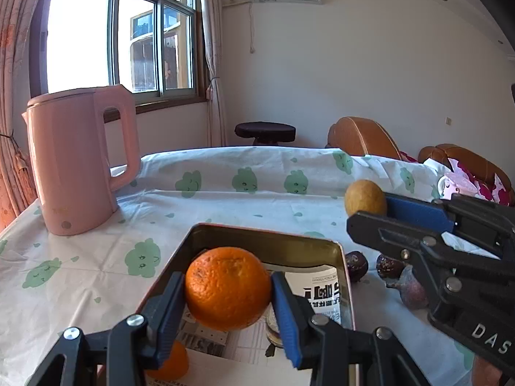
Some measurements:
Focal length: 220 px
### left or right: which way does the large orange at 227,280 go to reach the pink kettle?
left

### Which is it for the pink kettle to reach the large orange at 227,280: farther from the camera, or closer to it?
closer

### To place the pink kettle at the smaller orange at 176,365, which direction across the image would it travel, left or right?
right

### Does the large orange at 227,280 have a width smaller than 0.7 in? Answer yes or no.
no

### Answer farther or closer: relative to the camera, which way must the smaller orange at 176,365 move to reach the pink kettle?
farther

